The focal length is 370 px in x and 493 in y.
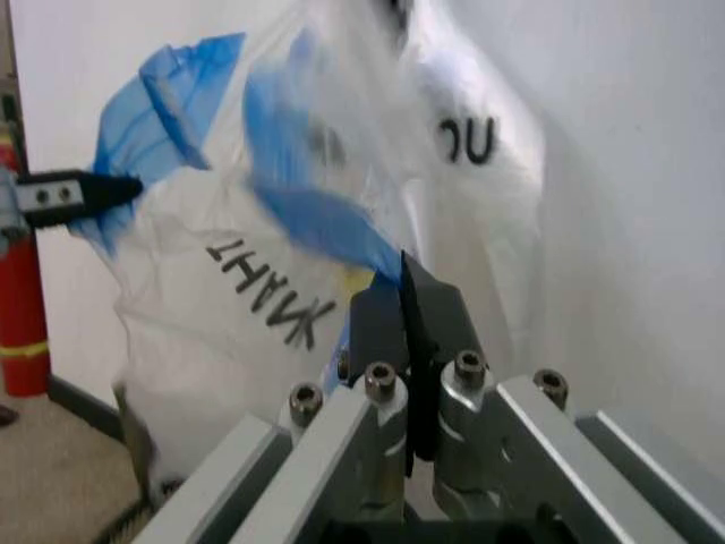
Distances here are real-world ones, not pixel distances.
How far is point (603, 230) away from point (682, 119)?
91mm

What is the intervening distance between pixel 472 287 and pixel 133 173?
29.6 cm

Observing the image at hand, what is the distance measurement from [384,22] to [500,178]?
6.78 inches

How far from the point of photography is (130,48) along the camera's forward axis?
588 mm

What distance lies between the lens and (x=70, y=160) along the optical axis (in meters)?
0.690

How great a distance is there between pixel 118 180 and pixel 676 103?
0.448 m

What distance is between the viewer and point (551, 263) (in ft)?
1.232

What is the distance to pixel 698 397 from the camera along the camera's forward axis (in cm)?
33.8

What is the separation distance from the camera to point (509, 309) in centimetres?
35.0

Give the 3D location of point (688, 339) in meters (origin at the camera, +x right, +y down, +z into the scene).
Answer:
(0.305, 0.045, 0.336)

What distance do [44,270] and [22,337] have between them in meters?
0.159

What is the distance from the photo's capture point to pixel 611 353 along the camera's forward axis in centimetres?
36.3

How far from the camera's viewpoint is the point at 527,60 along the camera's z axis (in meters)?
0.360

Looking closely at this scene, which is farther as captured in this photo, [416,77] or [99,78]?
[99,78]

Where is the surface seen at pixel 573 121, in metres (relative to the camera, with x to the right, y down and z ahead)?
(0.206, -0.110, 0.351)

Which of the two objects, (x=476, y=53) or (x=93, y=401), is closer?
(x=476, y=53)

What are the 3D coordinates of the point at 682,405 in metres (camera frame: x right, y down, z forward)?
(0.306, 0.093, 0.344)

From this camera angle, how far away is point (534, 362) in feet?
1.289

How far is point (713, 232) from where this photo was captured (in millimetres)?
319

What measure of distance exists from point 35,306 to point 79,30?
49.5 centimetres

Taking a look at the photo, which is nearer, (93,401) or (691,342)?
(691,342)
